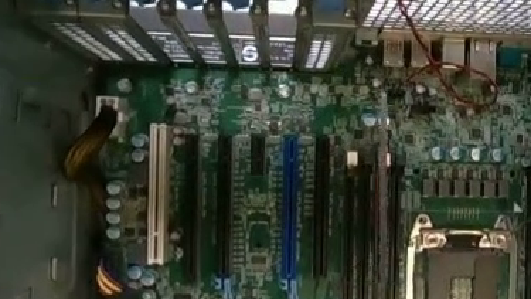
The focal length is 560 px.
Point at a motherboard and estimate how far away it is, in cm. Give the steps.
Position in the image: (289, 207)
Edge pixels: (103, 247), (529, 216)
Size in the image = √((529 - 103)² + (247 - 216)²) = 427 px
Physical size ≈ 28.1 cm
Depth = focal length · physical size / size in the image = 560 · 28.1 / 427 = 36.9 cm
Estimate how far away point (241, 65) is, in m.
0.356
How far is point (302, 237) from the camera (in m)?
0.364
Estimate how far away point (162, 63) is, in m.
0.349
